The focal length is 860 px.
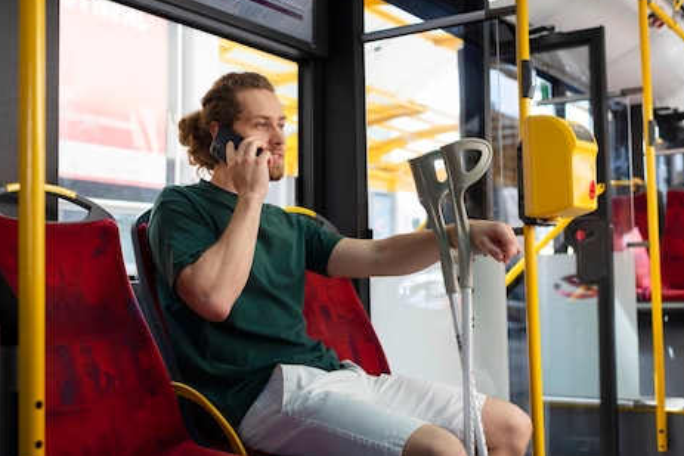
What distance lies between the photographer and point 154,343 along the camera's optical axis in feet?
7.09

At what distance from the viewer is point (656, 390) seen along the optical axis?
4.17 m

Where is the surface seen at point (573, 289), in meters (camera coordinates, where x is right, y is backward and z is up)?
(1.16, -4.38, -0.31)

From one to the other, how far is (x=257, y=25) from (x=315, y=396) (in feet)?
5.86

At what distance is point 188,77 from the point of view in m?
3.77

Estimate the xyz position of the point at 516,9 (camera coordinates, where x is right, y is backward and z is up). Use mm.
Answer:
(567, -2855, 712)

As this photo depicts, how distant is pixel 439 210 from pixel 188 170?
192 cm

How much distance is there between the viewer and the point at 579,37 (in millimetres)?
4289

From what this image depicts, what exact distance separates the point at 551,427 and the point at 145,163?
2397 mm

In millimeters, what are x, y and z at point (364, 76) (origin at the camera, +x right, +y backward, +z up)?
(96, -3777, 661)

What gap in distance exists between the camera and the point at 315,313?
8.97 ft

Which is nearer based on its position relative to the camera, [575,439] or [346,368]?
[346,368]

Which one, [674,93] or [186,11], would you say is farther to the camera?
[674,93]

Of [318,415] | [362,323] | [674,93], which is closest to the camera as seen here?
[318,415]

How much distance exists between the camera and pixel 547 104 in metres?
4.67

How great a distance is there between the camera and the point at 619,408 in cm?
436

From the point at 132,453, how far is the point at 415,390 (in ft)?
2.52

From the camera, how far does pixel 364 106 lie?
3765 millimetres

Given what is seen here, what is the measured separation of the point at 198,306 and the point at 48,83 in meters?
0.97

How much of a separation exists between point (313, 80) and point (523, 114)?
1226mm

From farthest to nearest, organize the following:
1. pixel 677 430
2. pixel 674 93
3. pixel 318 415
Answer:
pixel 674 93 → pixel 677 430 → pixel 318 415

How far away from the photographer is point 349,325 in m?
2.81
